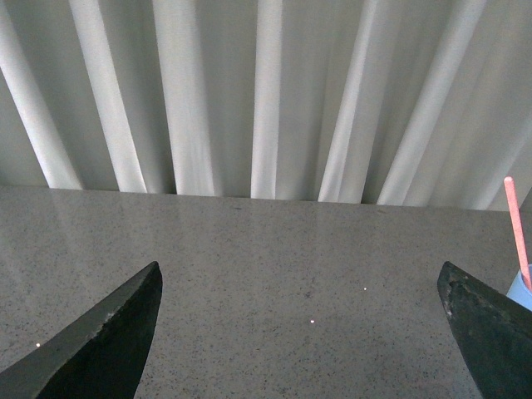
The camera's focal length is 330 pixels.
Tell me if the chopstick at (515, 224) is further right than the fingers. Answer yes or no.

yes

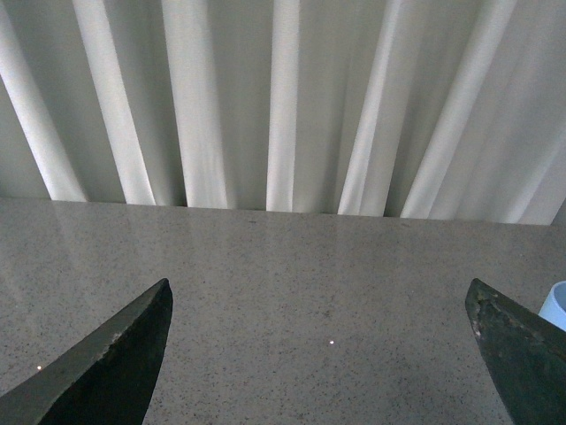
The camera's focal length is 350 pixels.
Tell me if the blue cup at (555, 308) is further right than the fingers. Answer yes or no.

yes

